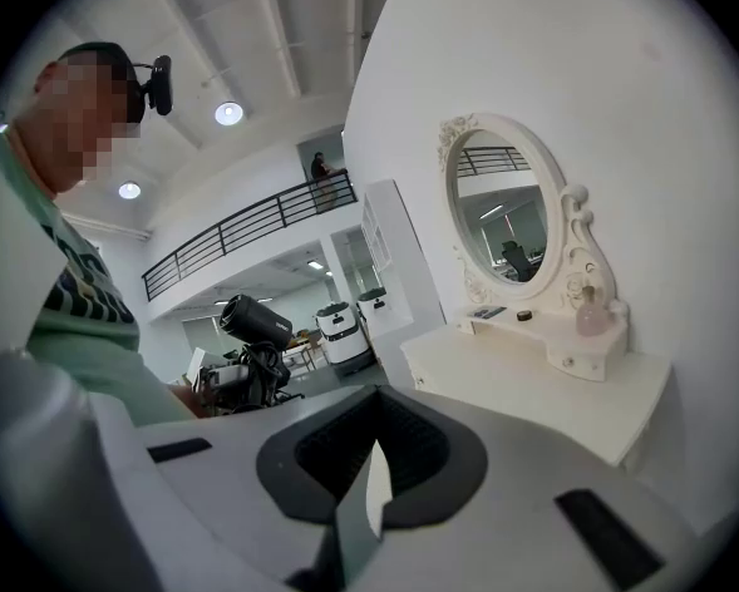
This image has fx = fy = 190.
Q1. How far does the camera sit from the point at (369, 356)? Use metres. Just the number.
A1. 2.773

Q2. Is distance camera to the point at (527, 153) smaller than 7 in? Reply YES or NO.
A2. NO

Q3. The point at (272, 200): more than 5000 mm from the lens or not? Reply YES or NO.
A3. NO

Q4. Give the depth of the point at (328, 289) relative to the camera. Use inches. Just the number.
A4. 232.4

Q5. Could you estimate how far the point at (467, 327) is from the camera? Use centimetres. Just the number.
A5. 81.7

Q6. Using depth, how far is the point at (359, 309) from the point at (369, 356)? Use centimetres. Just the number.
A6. 78.2

